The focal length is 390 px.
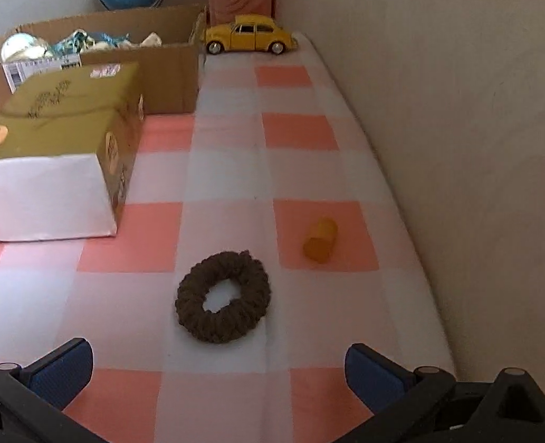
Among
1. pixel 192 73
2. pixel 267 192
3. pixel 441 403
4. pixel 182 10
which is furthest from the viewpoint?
pixel 182 10

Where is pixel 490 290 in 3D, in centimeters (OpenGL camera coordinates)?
(10.1, -2.9, -15.8)

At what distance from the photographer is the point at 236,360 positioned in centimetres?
16.3

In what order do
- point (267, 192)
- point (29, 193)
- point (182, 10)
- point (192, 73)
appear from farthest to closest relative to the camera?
1. point (182, 10)
2. point (192, 73)
3. point (267, 192)
4. point (29, 193)

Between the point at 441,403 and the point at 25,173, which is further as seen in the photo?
the point at 25,173

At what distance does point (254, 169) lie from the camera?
0.27 metres

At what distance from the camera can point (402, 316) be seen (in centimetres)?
18.8

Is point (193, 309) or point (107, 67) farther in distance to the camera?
point (107, 67)

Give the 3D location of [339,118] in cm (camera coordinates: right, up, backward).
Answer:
(5.9, 8.8, -32.8)

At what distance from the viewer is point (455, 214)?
7.52 inches

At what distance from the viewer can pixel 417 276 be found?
0.21m

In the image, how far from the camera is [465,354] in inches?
6.66

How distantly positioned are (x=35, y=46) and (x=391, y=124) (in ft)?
1.06

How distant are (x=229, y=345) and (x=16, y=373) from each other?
0.340 ft

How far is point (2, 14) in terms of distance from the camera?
100.7 cm

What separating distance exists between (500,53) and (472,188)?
0.221 ft

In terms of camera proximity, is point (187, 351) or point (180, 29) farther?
point (180, 29)

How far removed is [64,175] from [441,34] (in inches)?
8.59

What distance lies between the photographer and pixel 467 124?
178 mm

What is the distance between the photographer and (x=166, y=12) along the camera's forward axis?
1.198 feet

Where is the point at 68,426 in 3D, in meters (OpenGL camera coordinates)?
(-0.036, -0.037, -0.057)

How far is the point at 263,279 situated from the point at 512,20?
166mm

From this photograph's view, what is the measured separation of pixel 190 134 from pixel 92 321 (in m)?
0.17
